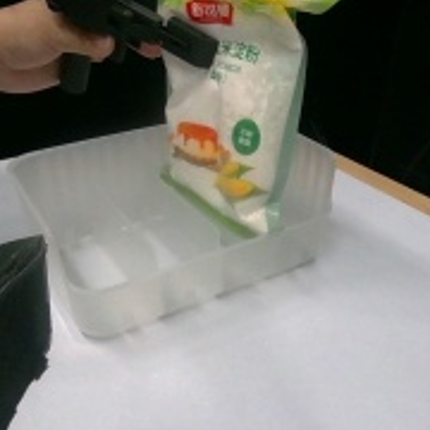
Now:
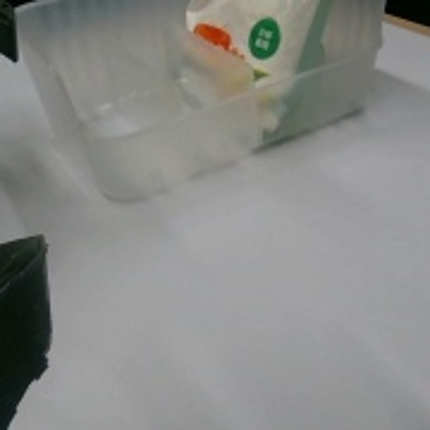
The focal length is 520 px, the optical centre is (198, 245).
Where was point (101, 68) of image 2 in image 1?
[86, 205]
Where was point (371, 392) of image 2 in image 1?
out of view
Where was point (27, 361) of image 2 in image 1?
on the gripper
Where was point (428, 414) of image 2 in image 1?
out of view
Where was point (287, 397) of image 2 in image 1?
out of view
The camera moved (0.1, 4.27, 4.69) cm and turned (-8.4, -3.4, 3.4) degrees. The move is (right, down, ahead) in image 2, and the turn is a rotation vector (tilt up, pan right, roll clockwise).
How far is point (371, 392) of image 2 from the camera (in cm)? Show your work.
Match in image 1: out of view, so can't triangulate
Depth ≈ 21.6 cm
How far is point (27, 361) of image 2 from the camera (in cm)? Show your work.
Match in image 1: it moves with the camera, so can't triangulate
Depth ≈ 8.3 cm
